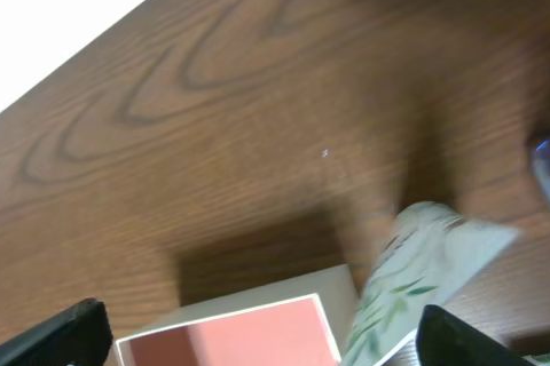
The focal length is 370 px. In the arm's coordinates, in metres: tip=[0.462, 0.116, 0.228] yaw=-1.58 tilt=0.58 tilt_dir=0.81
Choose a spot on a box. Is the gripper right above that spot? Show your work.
Box: at (244, 348)
Going straight down, the gripper lands at: (383, 229)
Offset right in the image ≈ -0.128 m
Offset up in the image ≈ -0.126 m
Image right, in the arm's axes = (cos(yaw), sin(yaw)) = (cos(-1.58), sin(-1.58)) = (-0.009, -1.000)
Image up, in the arm's axes = (-sin(yaw), cos(yaw)) = (1.000, -0.009)
Move = offset right · image right + offset up · image up = -0.128 · (-0.009, -1.000) + (-0.126) · (1.000, -0.009) = (-0.125, 0.129) m
Target = tip + move = (0.462, 0.116) + (-0.125, 0.129) = (0.337, 0.245) m
Length of the move = √((-0.125)² + 0.129²) = 0.180 m
Lined up (within 0.02 m)? 0.180 ≥ 0.02, so no
